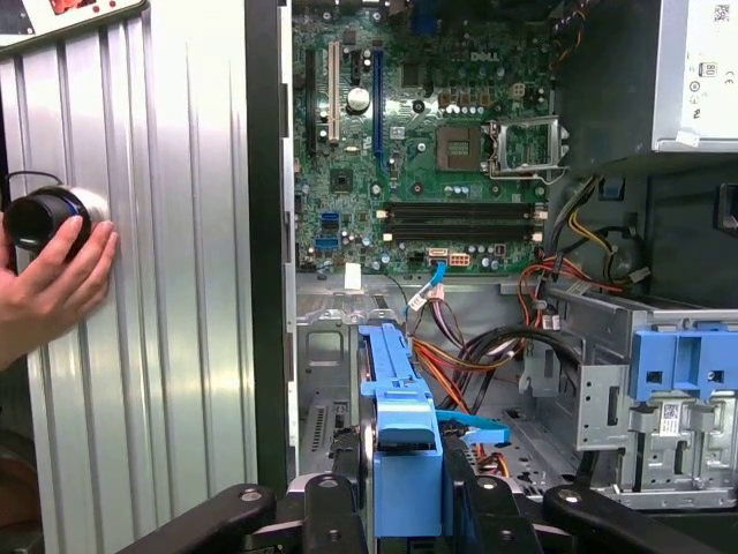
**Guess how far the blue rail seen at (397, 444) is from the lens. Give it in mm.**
around 126 millimetres

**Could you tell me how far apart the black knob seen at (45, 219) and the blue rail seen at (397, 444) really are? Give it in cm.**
around 40.5 centimetres

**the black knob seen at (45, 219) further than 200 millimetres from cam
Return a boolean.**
true

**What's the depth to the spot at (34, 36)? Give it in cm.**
around 41.7 centimetres

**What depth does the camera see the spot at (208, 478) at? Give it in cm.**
around 47.2 centimetres

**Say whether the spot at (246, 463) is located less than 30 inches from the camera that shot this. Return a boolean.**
true

